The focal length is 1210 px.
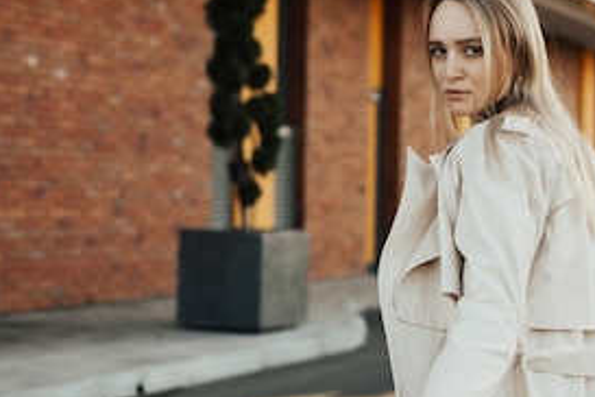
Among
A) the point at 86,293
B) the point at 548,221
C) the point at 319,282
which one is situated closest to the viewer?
the point at 548,221

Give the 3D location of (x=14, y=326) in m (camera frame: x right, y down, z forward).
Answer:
(-2.54, 1.15, 11.19)

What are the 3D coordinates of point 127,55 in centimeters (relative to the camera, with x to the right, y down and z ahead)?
(-189, -160, 1374)

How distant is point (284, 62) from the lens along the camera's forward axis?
17.1 meters

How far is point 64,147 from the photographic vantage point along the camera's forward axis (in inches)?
507

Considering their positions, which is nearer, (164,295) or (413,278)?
(413,278)

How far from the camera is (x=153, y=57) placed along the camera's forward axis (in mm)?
14142

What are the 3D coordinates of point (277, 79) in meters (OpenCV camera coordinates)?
(-0.27, -1.65, 16.86)

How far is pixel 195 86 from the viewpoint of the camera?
48.6ft

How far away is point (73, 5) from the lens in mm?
12964

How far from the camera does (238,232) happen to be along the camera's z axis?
10800 millimetres

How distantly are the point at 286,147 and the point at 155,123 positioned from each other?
3.13 meters

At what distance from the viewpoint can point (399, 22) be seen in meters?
19.5

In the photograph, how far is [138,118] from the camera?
45.8 ft

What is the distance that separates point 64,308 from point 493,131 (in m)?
11.2

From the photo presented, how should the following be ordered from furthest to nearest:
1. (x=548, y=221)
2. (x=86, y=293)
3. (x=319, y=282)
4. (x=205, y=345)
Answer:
(x=319, y=282) → (x=86, y=293) → (x=205, y=345) → (x=548, y=221)

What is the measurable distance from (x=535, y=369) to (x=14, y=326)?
9586 mm

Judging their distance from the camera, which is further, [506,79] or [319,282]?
[319,282]

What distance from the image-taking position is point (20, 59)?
12264 millimetres

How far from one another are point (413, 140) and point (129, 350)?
11.6 m

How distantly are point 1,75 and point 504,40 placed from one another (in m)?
10.4

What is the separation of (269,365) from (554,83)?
7.76 meters

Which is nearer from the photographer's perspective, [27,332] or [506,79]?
[506,79]
